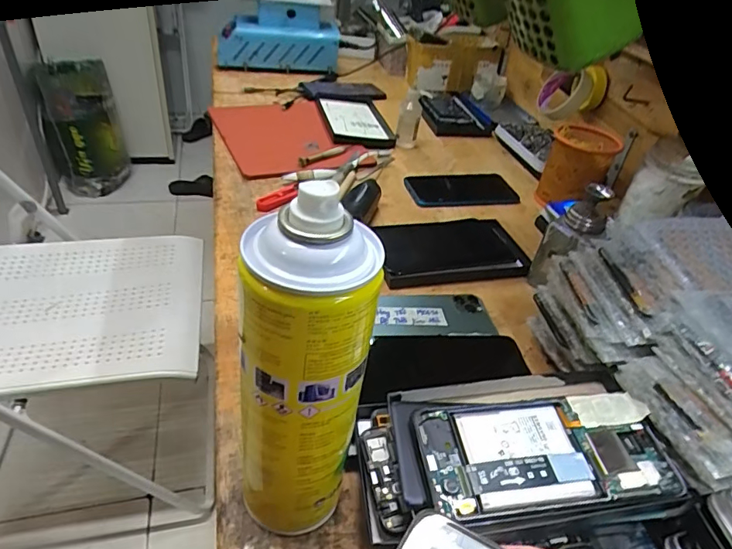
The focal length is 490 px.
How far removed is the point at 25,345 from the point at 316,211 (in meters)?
0.755

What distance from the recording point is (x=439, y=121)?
0.765m

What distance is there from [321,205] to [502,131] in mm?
661

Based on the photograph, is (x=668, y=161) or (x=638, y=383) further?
(x=668, y=161)

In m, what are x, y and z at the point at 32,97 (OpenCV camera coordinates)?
(-1.141, -0.604, 1.681)

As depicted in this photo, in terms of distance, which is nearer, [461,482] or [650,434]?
[461,482]

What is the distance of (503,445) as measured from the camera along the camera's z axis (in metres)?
0.303

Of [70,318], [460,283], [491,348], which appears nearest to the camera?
[491,348]

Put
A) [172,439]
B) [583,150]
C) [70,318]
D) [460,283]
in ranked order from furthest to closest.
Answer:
[172,439] > [70,318] > [583,150] > [460,283]

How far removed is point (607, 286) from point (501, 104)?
0.575m

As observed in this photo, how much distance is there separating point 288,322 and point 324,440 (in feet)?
0.282

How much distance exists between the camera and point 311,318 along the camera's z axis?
0.646 feet

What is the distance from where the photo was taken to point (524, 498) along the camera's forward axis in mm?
281

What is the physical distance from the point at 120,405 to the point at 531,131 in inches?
40.69

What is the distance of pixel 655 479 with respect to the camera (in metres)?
0.297

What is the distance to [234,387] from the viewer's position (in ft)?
1.284

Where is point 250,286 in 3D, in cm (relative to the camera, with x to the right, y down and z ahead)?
(-4.7, 0.5, 19.8)

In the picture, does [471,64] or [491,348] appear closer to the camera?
[491,348]

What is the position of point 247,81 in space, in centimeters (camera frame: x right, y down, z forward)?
(-19.2, -31.4, 80.1)

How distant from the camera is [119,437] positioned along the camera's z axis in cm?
107.0

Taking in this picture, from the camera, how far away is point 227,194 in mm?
598

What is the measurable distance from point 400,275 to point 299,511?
263 mm

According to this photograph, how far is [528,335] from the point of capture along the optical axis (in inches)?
18.60
